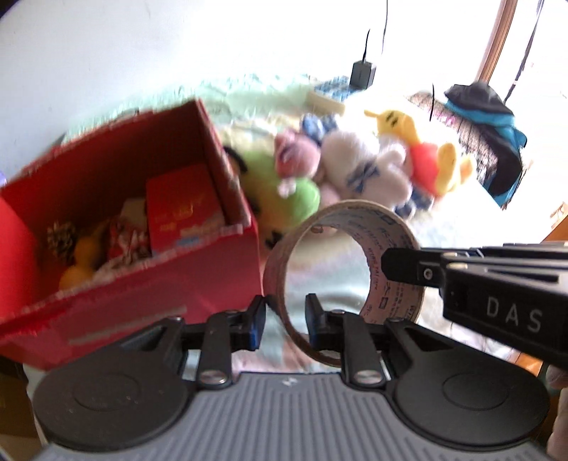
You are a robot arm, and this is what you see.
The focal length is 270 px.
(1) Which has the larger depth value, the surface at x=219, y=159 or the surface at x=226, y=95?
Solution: the surface at x=226, y=95
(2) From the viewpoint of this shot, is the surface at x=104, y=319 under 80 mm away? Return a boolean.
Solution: false
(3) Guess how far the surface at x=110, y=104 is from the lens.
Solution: approximately 469 mm
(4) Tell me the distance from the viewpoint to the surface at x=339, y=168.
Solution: approximately 284 mm
